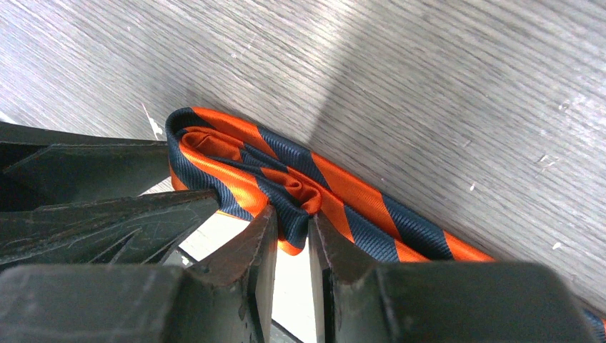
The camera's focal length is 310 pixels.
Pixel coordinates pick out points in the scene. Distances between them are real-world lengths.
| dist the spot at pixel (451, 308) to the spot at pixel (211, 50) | 13.6cm |
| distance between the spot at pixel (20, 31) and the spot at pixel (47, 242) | 18.4cm |
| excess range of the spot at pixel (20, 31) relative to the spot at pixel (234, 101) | 5.3cm |
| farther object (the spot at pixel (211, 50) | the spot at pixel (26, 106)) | The spot at pixel (26, 106) |
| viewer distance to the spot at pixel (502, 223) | 11.2cm |
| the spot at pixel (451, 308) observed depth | 3.1cm |
